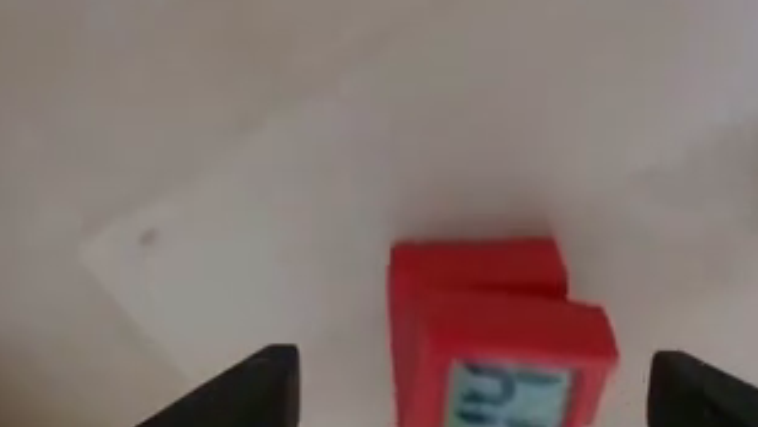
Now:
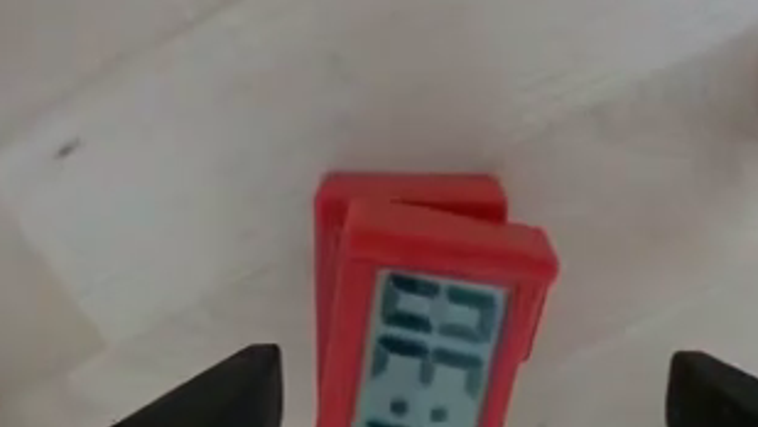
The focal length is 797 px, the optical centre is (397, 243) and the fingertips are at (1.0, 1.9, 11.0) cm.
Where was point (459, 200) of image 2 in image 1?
[522, 279]
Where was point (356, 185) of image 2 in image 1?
[424, 260]
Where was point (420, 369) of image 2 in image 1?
out of view
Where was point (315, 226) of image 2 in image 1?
[387, 295]
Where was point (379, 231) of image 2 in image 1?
[451, 328]
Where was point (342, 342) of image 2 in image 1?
[421, 416]
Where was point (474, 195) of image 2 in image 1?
[536, 274]
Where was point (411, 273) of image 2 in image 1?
[482, 362]
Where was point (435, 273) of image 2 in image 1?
[504, 362]
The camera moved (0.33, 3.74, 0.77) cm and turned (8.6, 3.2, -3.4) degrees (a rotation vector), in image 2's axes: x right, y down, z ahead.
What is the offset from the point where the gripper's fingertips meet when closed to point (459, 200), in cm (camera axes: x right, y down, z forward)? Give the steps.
Match in image 1: (522, 279)
Lens distortion: small
With the camera's turn undone = (522, 279) rotated by (-8.6, -3.2, 3.4) degrees = (473, 406)
Parallax in y = 406 - 200 = 206 px
Pixels from centre = 406 - 243 = 163 px
Depth = (focal length * move down - pixels from centre * move ahead) / parallax = (797 * 3.74 - 163 * 0.77) / 206 = (2980.78 - 125.51) / 206 = 2855.27 / 206 = 13.9 cm
Right of the camera = (x - centre x) * depth / focal length = (459 - 397) * 13.9 / 797 = 1.1 cm
Down from the camera = (y - centre y) * depth / focal length = (200 - 243) * 13.9 / 797 = -0.7 cm
From the fingertips = (right, down, depth) - fingertips = (1.1, -0.7, 13.9) - (1.0, 1.9, 11.0) = (0.1, -2.6, 2.9) cm
Between the fingers? no
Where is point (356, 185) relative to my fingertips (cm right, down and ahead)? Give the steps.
Match in image 1: (424, 260)
Lens distortion: small
With the camera's turn undone = (424, 260) rotated by (-8.6, -3.2, 3.4) degrees = (375, 381)
Parallax in y = 381 - 185 = 196 px
Pixels from centre = 381 - 243 = 138 px
Depth = (focal length * move down - pixels from centre * move ahead) / parallax = (797 * 3.74 - 138 * 0.77) / 196 = (2980.78 - 106.26) / 196 = 2874.52 / 196 = 14.7 cm
Right of the camera = (x - centre x) * depth / focal length = (356 - 397) * 14.7 / 797 = -0.8 cm
Down from the camera = (y - centre y) * depth / focal length = (185 - 243) * 14.7 / 797 = -1.1 cm
From the fingertips = (right, down, depth) - fingertips = (-0.8, -1.1, 14.7) - (1.0, 1.9, 11.0) = (-1.8, -3.0, 3.7) cm
Between the fingers? no
